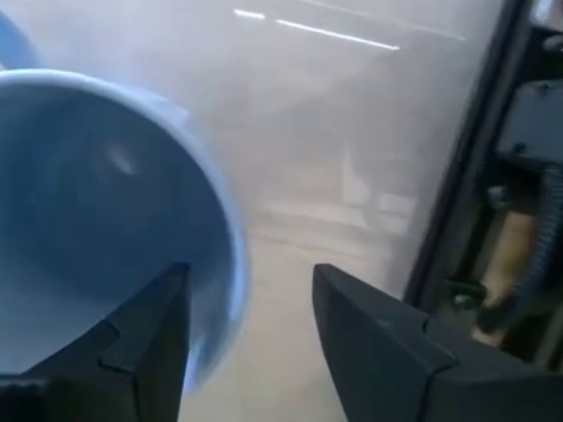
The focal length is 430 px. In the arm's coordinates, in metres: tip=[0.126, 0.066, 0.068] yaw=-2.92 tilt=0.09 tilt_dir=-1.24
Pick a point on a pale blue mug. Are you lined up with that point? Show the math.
Pale blue mug: pixel (44, 222)
Where the gripper would land: (246, 202)
Error right in the image ≈ -0.075 m
Error up in the image ≈ -0.001 m
Image right, in the arm's axes = (cos(yaw), sin(yaw)) = (cos(-2.92), sin(-2.92)) = (-0.976, -0.220)
Image up, in the arm's axes = (-sin(yaw), cos(yaw)) = (0.220, -0.976)
Move = error right × image right + error up × image up = -0.075 × (-0.976, -0.220) + (-0.001) × (0.220, -0.976) = (0.073, 0.017) m
Target = tip + move = (0.126, 0.066) + (0.073, 0.017) = (0.199, 0.083) m
Distance to move = √(0.073² + 0.017²) = 0.075 m
Lined up (within 0.02 m)? 0.075 ≥ 0.02, so no
